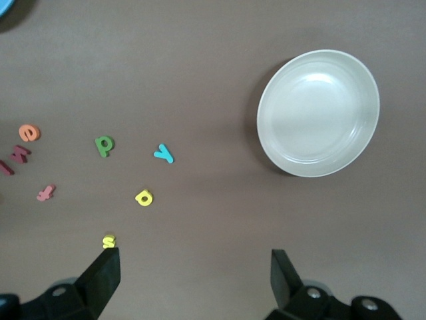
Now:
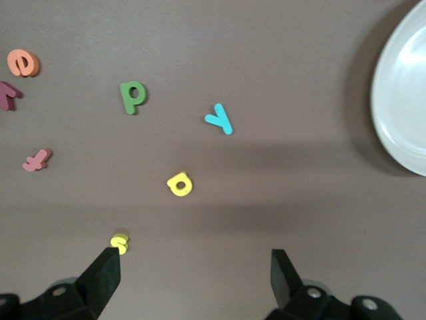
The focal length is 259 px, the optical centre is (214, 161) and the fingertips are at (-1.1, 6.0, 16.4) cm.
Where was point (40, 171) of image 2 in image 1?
[49, 200]
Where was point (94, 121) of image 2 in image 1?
[81, 163]
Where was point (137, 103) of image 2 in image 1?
[107, 149]
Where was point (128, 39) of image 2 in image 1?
[96, 109]
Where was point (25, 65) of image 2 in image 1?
[31, 134]
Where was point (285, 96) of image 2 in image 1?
[205, 133]
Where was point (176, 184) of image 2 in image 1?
[141, 198]
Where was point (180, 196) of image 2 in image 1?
[145, 206]
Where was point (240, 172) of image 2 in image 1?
[183, 186]
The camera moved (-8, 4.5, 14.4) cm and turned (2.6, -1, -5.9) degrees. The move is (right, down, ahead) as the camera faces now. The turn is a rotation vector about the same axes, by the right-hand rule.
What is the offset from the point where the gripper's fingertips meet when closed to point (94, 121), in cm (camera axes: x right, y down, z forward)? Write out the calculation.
In image 1: (81, 163)
Lens distortion: small
With the camera's turn undone = (81, 163) rotated by (-2.6, 1, 5.9) degrees = (87, 161)
Parallax in y = 161 - 121 = 40 px
Pixels from centre = 161 - 161 = 0 px
Depth = (focal length * move down - pixels from centre * move ahead) / parallax = (259 * 4.5 - 0 * 14.4) / 40 = (1165.5 - 0) / 40 = 1165.5 / 40 = 29.1 cm
Right of the camera = (x - centre x) * depth / focal length = (94 - 214) * 29.1 / 259 = -13.5 cm
Down from the camera = (y - centre y) * depth / focal length = (121 - 161) * 29.1 / 259 = -4.5 cm
From the fingertips = (right, down, depth) - fingertips = (-13.5, -4.5, 29.1) - (-1.1, 6.0, 16.4) = (-12.4, -10.5, 12.7) cm
If I closed now, would that point be between the fingertips? no
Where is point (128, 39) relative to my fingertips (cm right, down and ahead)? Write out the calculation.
In image 1: (96, 109)
Lens distortion: small
With the camera's turn undone = (96, 109) rotated by (-2.6, 1, 5.9) degrees = (108, 110)
Parallax in y = 110 - 39 = 71 px
Pixels from centre = 110 - 161 = -51 px
Depth = (focal length * move down - pixels from centre * move ahead) / parallax = (259 * 4.5 - (-51) * 14.4) / 71 = (1165.5 - (-734.4)) / 71 = 1899.9 / 71 = 26.8 cm
Right of the camera = (x - centre x) * depth / focal length = (128 - 214) * 26.8 / 259 = -8.9 cm
Down from the camera = (y - centre y) * depth / focal length = (39 - 161) * 26.8 / 259 = -12.6 cm
From the fingertips = (right, down, depth) - fingertips = (-8.9, -12.6, 26.8) - (-1.1, 6.0, 16.4) = (-7.8, -18.6, 10.4) cm
If I closed now, would that point be between the fingertips? no
